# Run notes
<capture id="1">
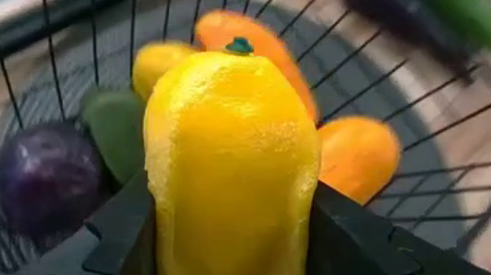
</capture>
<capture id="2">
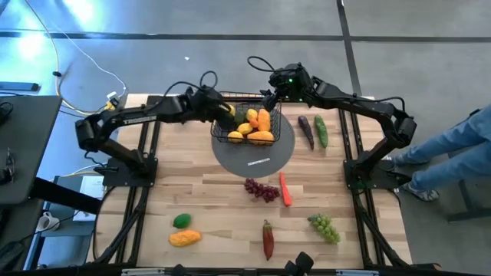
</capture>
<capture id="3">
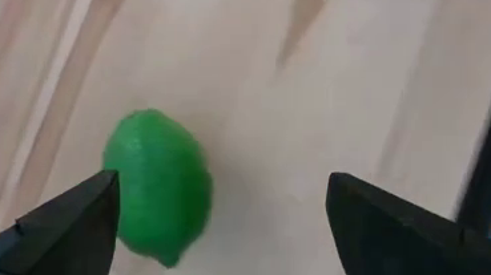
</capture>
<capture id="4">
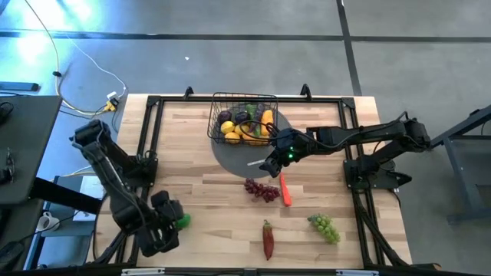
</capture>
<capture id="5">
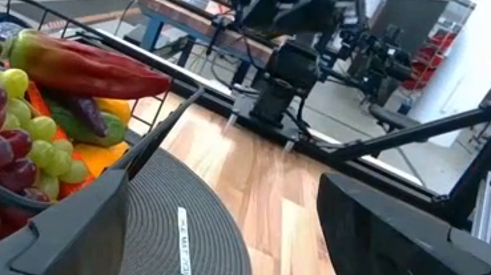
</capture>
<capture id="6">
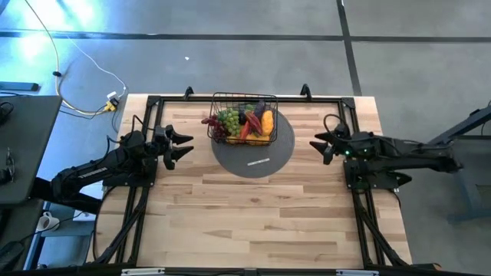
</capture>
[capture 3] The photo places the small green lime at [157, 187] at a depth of seven inches.
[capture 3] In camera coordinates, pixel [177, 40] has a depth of nine inches.
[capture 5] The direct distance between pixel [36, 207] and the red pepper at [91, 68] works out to seven inches.
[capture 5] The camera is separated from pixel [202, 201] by nineteen inches.
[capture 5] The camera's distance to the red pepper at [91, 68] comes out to thirteen inches.
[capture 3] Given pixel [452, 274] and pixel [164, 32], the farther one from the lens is pixel [164, 32].
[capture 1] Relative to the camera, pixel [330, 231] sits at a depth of three inches.
